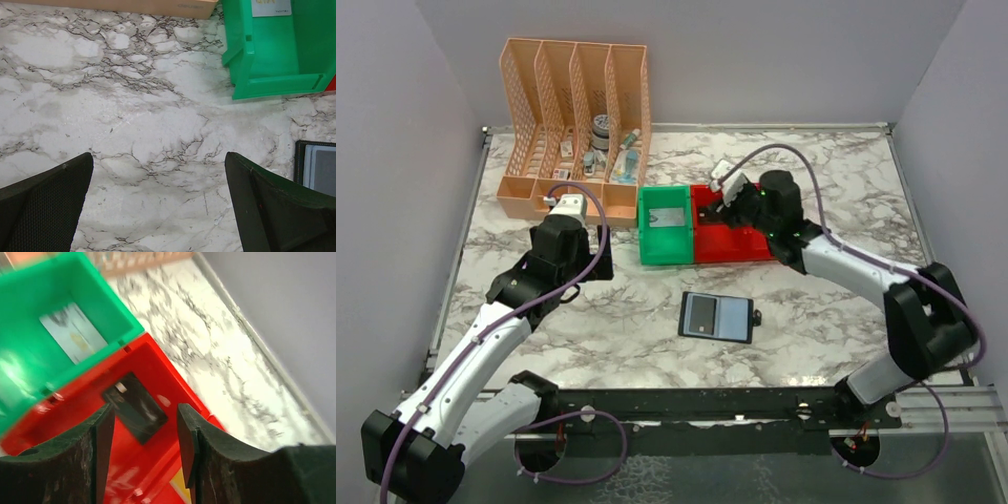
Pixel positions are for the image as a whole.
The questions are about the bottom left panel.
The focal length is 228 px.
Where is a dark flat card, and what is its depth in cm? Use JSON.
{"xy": [134, 408], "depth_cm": 29.4}
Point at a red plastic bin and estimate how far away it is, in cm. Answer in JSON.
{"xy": [168, 381], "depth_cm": 25.8}
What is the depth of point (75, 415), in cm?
26.1
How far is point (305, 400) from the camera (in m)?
0.465
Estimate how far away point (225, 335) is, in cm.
40.9
